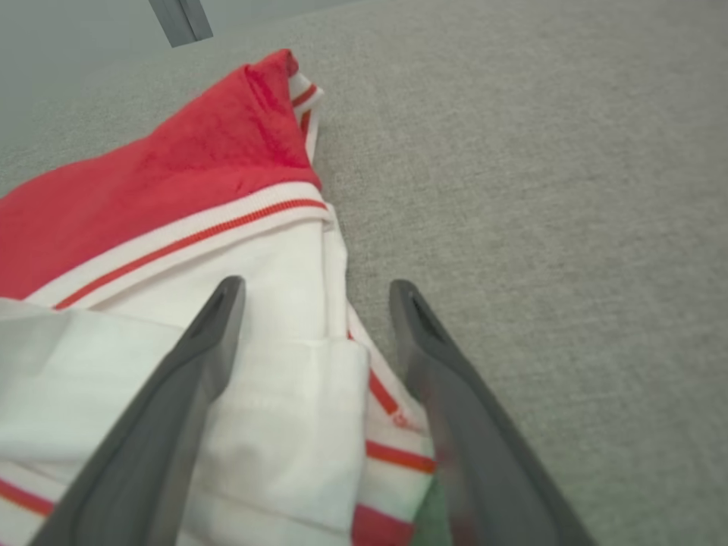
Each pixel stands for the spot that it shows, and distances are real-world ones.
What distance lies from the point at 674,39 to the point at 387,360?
21.3 cm

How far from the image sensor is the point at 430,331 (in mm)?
91

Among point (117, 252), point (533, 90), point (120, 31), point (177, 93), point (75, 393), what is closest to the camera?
point (75, 393)

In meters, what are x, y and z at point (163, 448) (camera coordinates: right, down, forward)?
(-0.034, 0.030, 0.059)

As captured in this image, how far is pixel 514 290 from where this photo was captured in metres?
0.114

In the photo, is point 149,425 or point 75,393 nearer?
point 149,425

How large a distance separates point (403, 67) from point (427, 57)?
1.4 centimetres

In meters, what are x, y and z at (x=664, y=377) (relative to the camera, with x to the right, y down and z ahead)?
(0.075, 0.026, 0.099)

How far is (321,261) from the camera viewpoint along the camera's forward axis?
114 millimetres

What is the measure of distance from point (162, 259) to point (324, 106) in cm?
10.5

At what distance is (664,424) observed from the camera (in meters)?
0.094

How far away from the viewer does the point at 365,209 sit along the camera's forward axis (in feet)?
0.437

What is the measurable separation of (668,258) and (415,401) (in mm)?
88

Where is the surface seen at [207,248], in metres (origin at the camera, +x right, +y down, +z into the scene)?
(-0.051, -0.008, 0.115)

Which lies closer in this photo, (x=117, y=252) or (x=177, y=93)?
(x=117, y=252)

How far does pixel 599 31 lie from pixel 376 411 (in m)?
0.217

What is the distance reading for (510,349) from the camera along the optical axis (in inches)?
4.11

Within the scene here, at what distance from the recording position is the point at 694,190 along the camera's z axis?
13.1 cm

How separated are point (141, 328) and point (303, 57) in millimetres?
176

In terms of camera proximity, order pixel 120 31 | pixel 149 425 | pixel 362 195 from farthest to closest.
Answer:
pixel 120 31
pixel 362 195
pixel 149 425

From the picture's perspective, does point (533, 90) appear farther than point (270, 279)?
Yes

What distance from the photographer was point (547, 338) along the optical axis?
106 mm

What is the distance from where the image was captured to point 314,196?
0.415 feet
